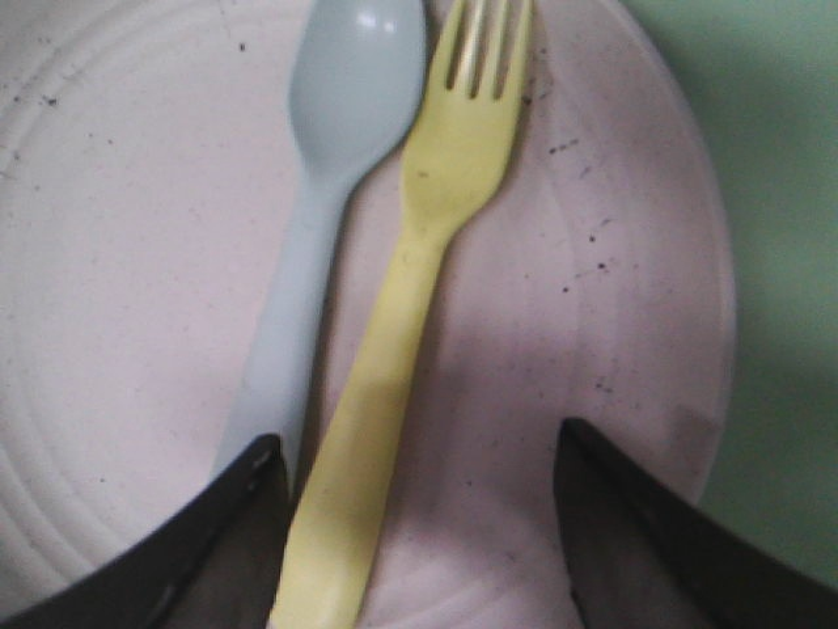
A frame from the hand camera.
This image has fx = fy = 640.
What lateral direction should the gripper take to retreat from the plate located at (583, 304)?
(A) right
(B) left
B
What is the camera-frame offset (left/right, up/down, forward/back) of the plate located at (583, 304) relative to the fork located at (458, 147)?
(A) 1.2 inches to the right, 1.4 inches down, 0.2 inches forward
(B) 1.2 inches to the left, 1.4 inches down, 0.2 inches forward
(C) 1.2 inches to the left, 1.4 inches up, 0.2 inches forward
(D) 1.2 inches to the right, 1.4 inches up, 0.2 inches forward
A
